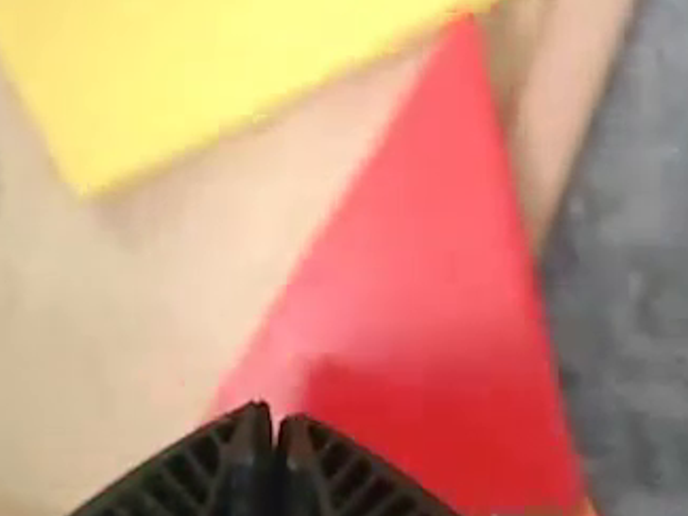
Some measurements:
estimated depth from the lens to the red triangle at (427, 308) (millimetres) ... 133
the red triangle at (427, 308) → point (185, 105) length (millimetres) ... 44
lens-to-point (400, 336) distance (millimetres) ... 135
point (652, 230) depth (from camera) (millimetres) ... 143
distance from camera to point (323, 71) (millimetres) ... 132
